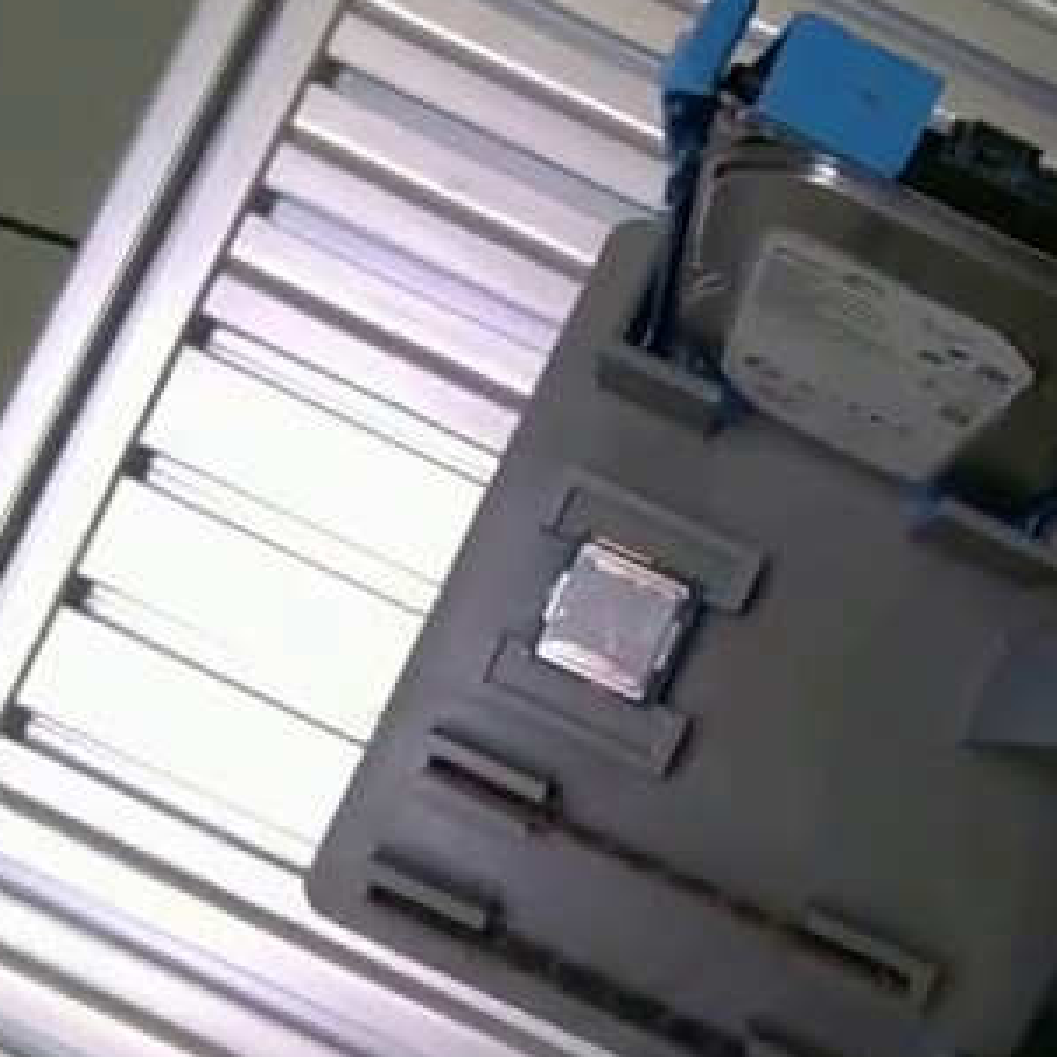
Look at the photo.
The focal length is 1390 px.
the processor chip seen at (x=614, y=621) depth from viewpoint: 0.359 meters
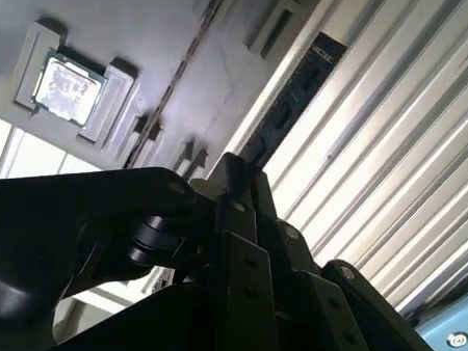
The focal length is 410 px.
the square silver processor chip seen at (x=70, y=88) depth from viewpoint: 0.247 meters
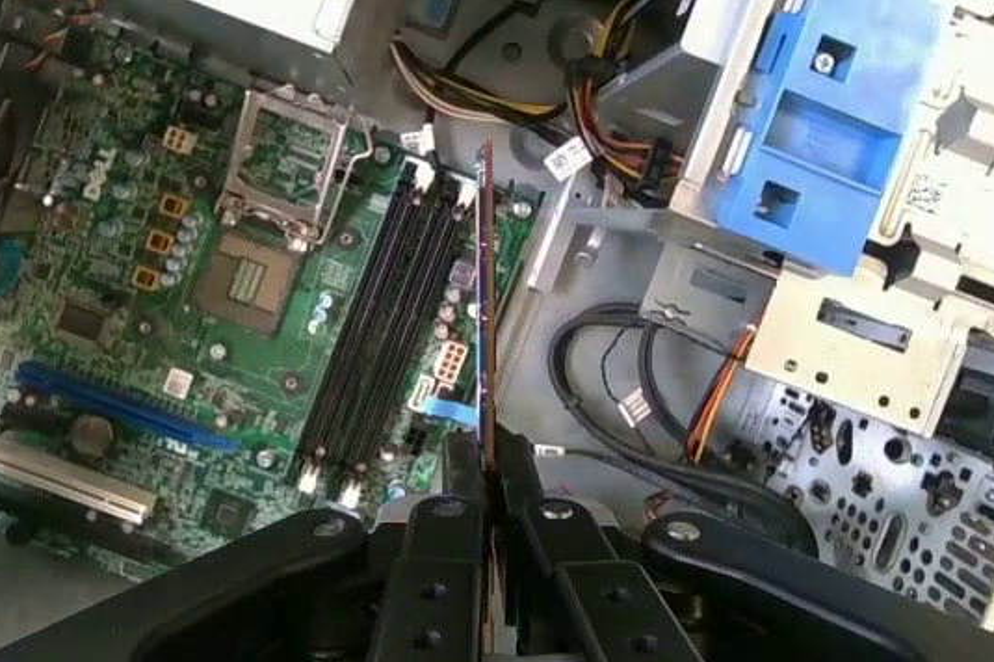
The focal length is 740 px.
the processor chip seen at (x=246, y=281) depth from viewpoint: 0.352 meters
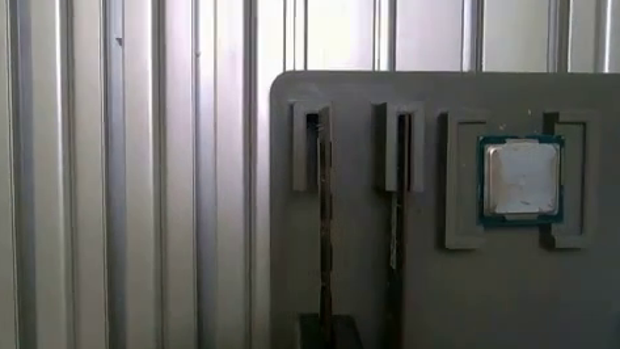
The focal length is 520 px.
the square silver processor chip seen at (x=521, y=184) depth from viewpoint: 0.213 meters
